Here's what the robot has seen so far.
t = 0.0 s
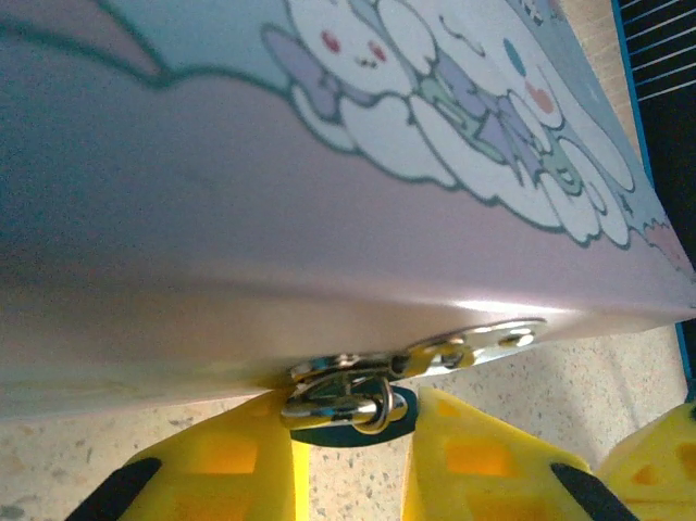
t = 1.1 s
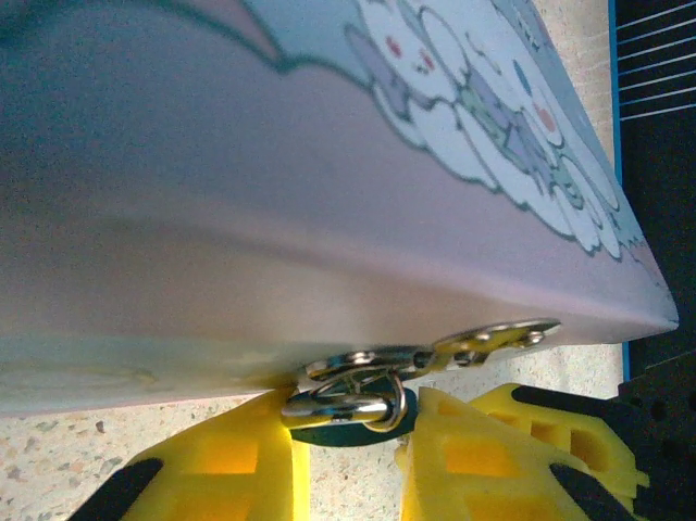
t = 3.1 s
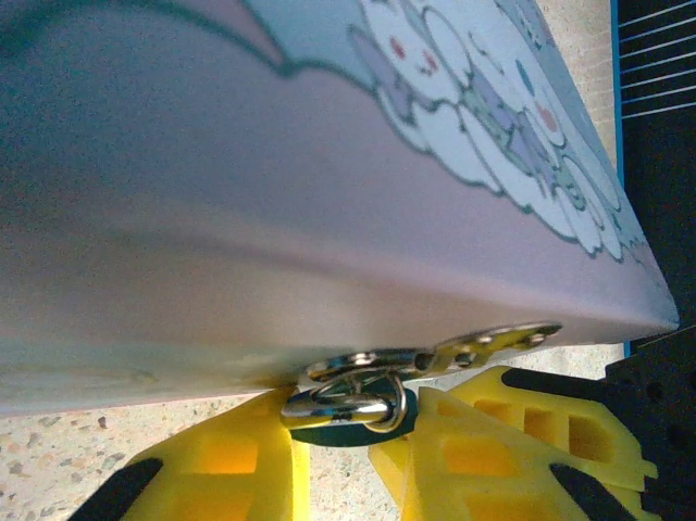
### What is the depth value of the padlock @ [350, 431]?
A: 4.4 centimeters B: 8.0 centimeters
B

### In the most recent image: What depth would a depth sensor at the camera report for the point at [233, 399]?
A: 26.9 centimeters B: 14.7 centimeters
B

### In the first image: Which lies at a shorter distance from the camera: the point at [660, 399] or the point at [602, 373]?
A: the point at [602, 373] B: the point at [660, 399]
A

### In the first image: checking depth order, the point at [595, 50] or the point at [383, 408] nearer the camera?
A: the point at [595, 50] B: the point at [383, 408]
B

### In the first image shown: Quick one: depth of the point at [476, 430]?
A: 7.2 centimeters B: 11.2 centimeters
A

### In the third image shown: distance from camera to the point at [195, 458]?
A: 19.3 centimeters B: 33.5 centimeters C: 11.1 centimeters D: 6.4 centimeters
D

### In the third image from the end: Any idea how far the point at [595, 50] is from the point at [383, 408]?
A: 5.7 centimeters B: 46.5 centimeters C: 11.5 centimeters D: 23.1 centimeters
B

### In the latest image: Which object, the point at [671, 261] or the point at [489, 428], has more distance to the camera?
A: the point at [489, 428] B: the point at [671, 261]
B

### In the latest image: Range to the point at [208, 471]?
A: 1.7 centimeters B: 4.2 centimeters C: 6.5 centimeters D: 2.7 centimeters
C

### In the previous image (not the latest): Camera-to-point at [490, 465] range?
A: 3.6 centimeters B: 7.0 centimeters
B

